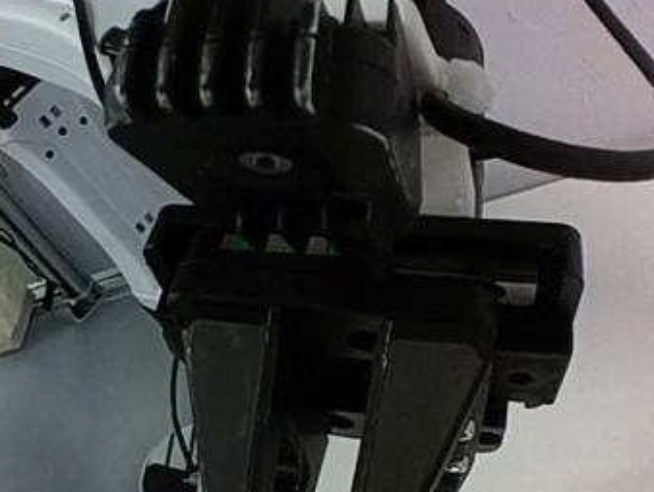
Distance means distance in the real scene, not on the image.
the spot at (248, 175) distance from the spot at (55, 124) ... 376 mm
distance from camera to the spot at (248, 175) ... 92 mm
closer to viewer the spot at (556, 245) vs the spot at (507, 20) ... the spot at (556, 245)
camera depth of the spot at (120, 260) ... 474 mm
